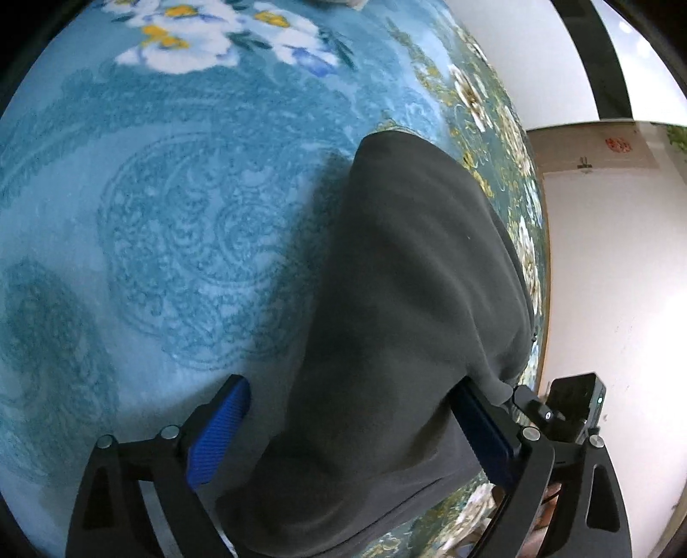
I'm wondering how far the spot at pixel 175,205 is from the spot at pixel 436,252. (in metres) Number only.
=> 0.115
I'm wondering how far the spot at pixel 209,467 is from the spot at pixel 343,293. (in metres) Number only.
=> 0.085
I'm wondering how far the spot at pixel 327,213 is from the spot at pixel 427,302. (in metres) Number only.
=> 0.080
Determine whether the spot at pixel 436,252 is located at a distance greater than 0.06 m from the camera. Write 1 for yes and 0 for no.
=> 1
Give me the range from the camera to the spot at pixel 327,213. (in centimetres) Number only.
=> 14.5
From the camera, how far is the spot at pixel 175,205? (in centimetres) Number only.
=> 9.1
